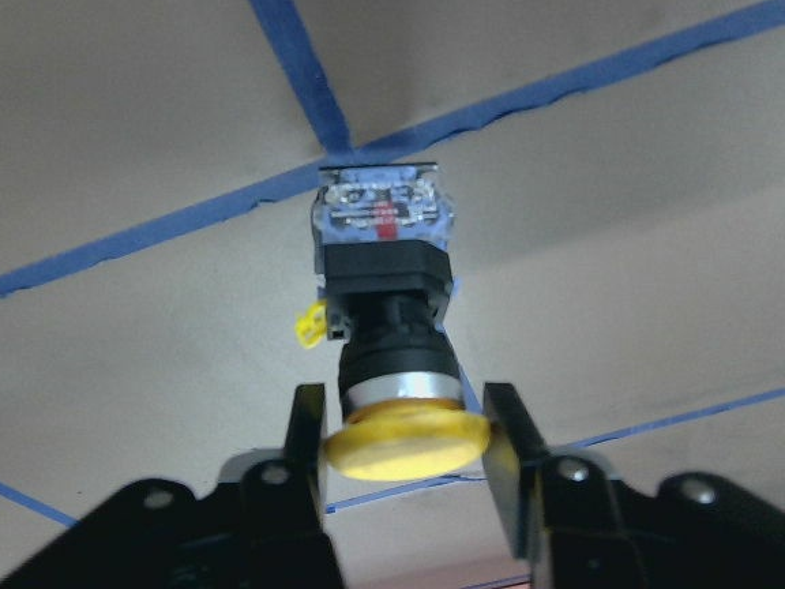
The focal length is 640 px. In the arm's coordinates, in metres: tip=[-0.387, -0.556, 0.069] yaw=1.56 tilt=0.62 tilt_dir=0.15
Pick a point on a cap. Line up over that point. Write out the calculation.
Cap: at (405, 443)
Spot straight below the gripper: (405, 414)
Gap right in the picture ≈ -0.004 m
Gap up in the picture ≈ 0.023 m (as if seen from straight overhead; perspective puts the point's pixel below the landing spot)
Picture right, in the arm's axes = (cos(yaw), sin(yaw)) = (cos(1.56), sin(1.56)) = (0.011, 1.000)
Picture up, in the arm's axes = (-sin(yaw), cos(yaw)) = (-1.000, 0.011)
Move = gap right × picture right + gap up × picture up = -0.004 × (0.011, 1.000) + 0.023 × (-1.000, 0.011) = (-0.023, -0.004) m
Target = tip + move = (-0.387, -0.556) + (-0.023, -0.004) = (-0.410, -0.560) m
Distance to move = √((-0.023)² + (-0.004)²) = 0.023 m
Lined up already (within 0.02 m)? 0.023 ≥ 0.02, so no
